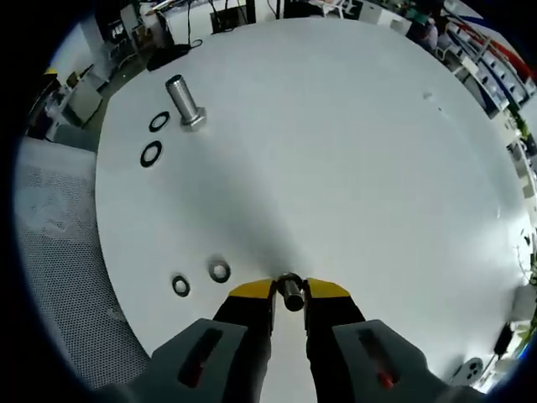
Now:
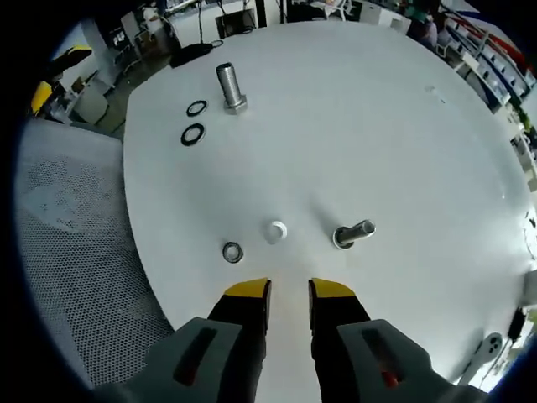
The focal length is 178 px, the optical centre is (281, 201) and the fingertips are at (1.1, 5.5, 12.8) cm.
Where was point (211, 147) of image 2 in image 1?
[169, 166]
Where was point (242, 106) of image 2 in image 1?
[199, 121]
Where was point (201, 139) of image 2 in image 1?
[158, 160]
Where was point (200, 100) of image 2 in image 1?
[165, 111]
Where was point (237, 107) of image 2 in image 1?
[193, 123]
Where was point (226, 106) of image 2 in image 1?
[182, 122]
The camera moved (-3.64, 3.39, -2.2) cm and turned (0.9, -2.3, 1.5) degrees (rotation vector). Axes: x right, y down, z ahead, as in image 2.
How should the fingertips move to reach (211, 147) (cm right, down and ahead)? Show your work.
In image 1: (169, 166)
Lens distortion: too large to triangulate
Depth: about 18.2 cm
Right of the camera: about -7.8 cm
Down from the camera: about -6.1 cm
Offset = (right, down, depth) - fingertips = (-7.8, -6.1, 18.2) - (1.1, 5.5, 12.8) = (-8.9, -11.6, 5.4) cm
Between the fingers? no
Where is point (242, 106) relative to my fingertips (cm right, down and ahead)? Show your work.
In image 1: (199, 121)
Lens distortion: too large to triangulate
Depth: about 18.9 cm
Right of the camera: about -4.8 cm
Down from the camera: about -11.5 cm
Offset = (right, down, depth) - fingertips = (-4.8, -11.5, 18.9) - (1.1, 5.5, 12.8) = (-5.9, -17.0, 6.1) cm
Between the fingers? no
